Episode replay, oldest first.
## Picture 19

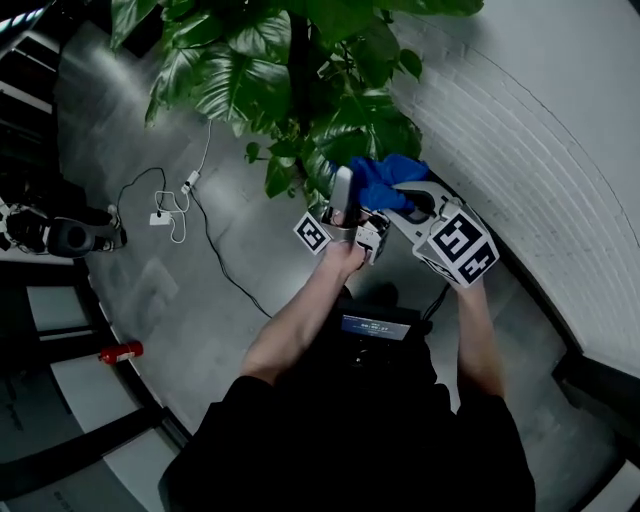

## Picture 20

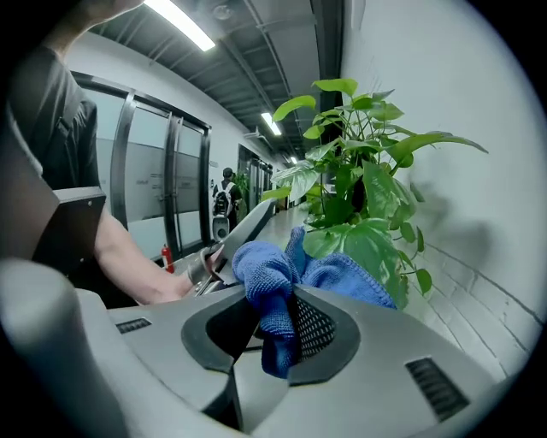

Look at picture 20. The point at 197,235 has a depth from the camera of 8.3 ft.
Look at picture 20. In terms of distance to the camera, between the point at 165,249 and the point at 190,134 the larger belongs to the point at 190,134.
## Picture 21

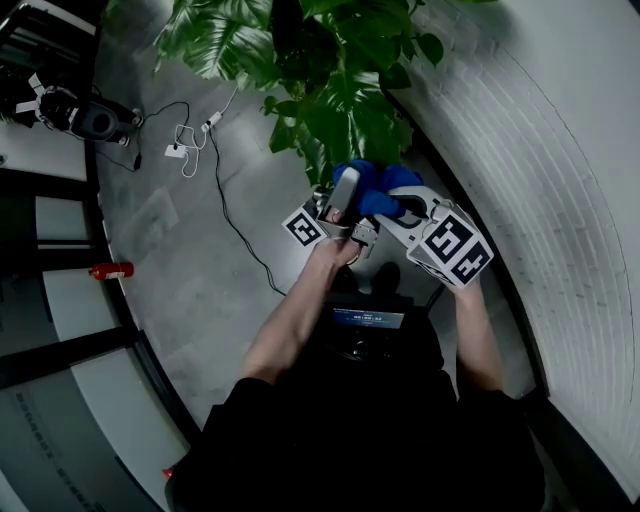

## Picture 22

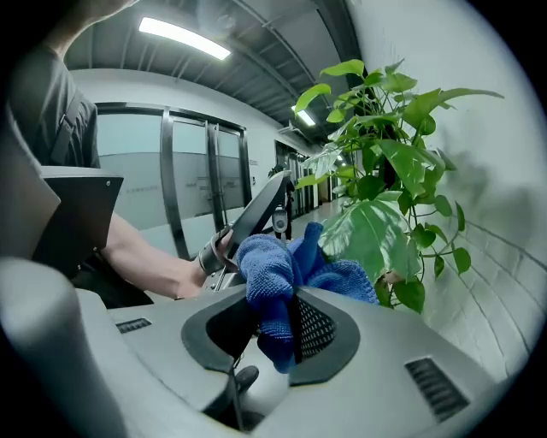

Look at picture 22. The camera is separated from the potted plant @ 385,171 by 1.2 ft.
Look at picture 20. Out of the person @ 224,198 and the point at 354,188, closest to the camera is the point at 354,188.
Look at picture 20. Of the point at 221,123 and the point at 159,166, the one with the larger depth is the point at 221,123.
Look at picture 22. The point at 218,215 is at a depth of 8.1 ft.
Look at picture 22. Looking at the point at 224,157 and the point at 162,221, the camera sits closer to the point at 162,221.
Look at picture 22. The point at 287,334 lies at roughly 0.2 ft from the camera.
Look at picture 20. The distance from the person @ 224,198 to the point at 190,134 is 4.8 ft.
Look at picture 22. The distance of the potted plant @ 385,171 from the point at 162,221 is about 8.3 ft.
